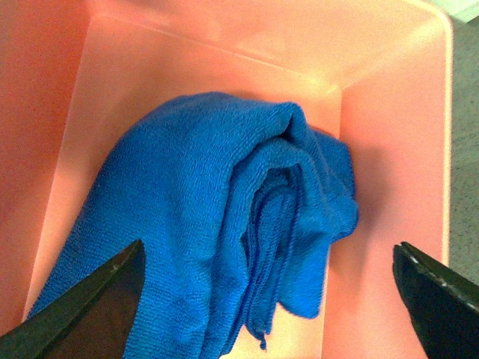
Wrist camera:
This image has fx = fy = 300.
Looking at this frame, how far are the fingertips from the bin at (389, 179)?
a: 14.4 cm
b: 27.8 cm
a
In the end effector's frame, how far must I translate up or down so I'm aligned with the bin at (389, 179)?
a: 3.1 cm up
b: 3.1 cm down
b
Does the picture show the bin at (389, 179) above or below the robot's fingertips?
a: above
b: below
a
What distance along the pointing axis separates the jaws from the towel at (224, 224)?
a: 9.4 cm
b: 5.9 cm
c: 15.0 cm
b
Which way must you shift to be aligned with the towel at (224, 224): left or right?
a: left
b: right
a
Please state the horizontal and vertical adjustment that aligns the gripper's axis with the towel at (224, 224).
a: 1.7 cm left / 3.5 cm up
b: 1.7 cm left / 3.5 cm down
b
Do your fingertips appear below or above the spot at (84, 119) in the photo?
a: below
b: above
a
